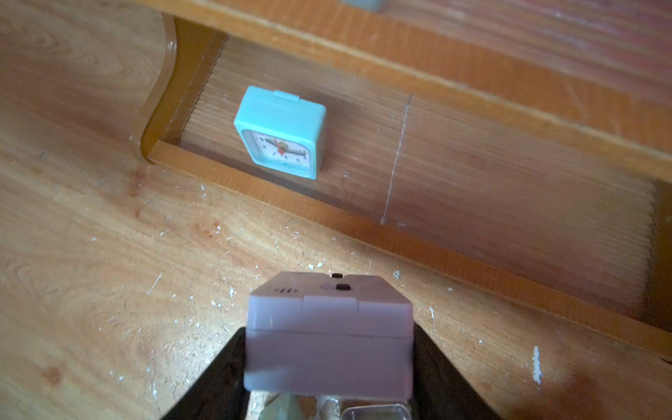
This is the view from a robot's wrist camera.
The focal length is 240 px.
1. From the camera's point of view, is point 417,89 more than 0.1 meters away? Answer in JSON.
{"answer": false}
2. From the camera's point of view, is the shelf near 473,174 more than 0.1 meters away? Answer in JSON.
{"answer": true}
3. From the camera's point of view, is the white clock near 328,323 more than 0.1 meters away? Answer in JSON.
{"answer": false}
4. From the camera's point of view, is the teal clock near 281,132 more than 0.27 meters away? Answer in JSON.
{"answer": false}
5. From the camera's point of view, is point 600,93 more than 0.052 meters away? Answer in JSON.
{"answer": true}
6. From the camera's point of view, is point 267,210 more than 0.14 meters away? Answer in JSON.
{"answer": true}
